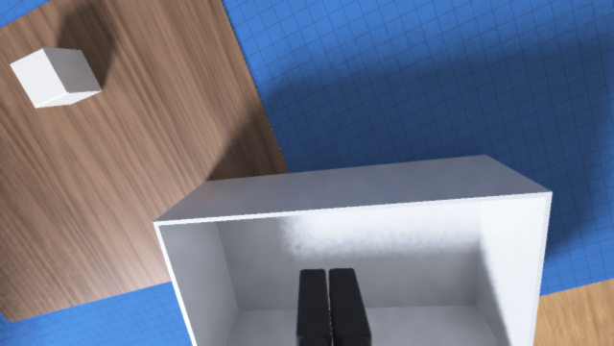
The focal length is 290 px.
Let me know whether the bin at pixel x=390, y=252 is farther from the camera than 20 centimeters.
yes
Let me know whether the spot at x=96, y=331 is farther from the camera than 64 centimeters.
no
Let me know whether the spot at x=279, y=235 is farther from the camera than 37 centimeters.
no
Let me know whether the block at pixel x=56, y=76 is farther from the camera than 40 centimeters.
no
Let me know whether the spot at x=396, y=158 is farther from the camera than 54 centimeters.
no
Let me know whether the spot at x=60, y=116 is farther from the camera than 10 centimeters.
yes
